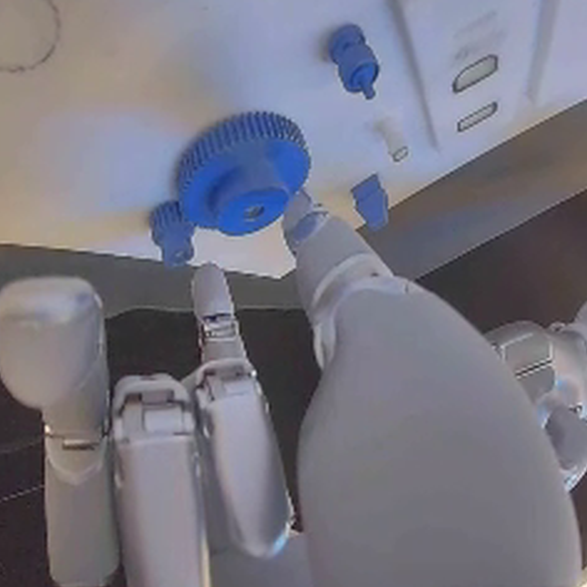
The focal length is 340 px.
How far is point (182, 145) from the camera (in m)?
0.118
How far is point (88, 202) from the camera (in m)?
0.119
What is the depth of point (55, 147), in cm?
8.8
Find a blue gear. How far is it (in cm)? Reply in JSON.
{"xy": [240, 172], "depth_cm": 12.4}
